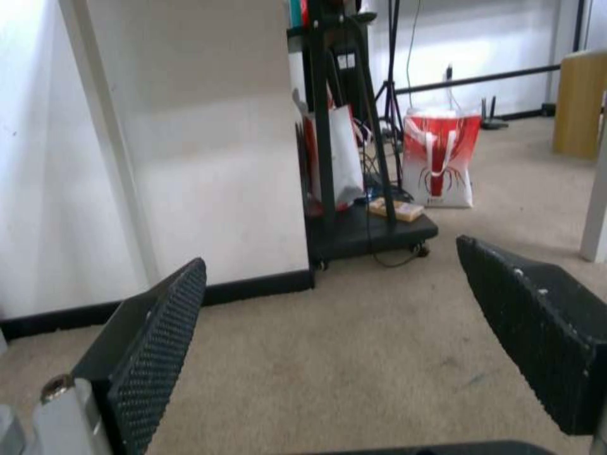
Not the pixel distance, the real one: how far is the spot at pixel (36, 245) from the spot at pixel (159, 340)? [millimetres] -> ~1061 millimetres
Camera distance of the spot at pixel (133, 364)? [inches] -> ~2.9 inches
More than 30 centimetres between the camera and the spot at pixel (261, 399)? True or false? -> True
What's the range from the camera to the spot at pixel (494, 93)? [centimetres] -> ~290.1 centimetres
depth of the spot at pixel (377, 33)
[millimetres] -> ~2662 millimetres
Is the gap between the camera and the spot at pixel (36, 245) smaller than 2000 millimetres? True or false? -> True
